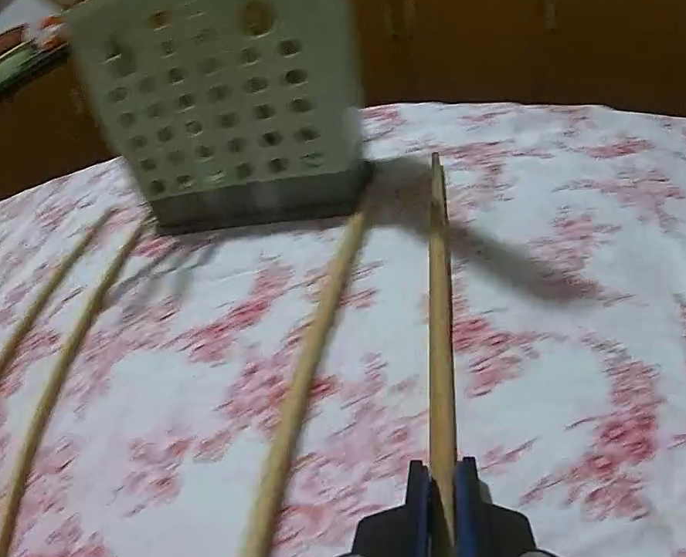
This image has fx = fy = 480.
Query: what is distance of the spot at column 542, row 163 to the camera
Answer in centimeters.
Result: 25.1 cm
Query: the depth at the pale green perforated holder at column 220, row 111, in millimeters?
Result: 211 mm
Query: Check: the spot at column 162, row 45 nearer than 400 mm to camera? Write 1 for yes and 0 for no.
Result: 1
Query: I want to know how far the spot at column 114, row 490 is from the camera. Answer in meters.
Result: 0.143 m
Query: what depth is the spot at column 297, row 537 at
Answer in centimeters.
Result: 11.9 cm
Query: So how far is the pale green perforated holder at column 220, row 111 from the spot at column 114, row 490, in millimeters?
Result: 166 mm
